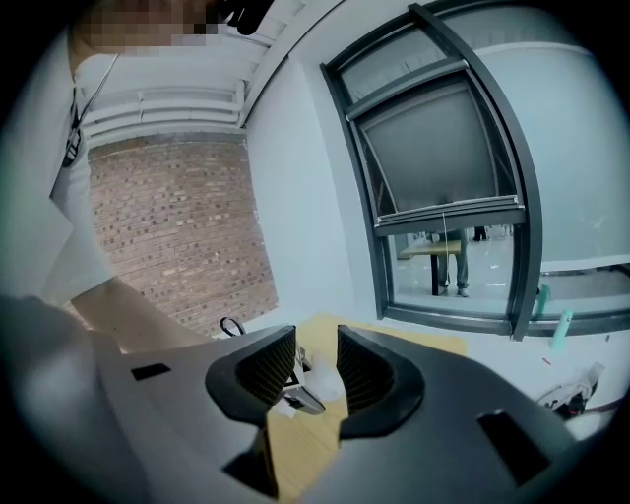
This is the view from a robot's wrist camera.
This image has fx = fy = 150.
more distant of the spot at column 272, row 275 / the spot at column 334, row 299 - the spot at column 272, row 275
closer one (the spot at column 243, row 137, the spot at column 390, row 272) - the spot at column 390, row 272
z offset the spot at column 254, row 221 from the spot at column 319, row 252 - 0.74 m
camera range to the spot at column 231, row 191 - 1.54 m
